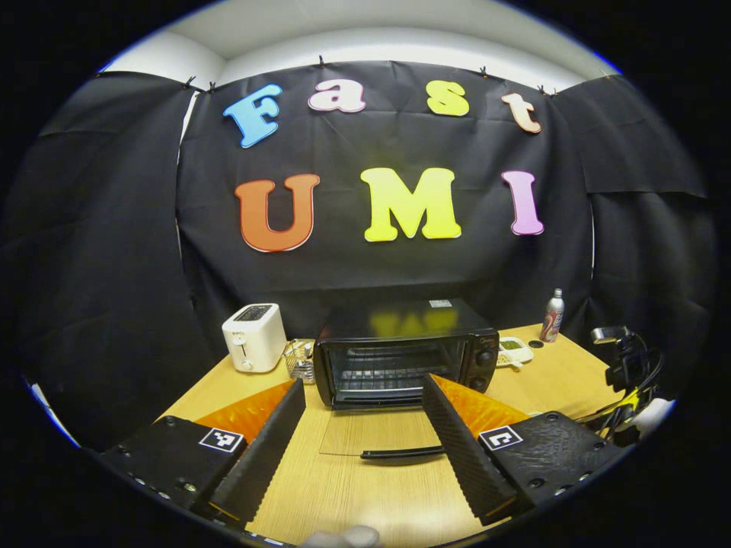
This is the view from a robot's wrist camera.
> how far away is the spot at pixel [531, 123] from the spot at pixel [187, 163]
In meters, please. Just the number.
1.445
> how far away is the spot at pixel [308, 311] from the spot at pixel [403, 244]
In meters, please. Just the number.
0.393
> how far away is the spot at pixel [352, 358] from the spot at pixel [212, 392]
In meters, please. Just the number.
0.365
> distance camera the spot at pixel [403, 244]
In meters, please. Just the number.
0.763
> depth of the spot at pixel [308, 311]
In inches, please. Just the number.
30.2
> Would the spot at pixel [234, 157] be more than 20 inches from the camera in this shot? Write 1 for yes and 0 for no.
1
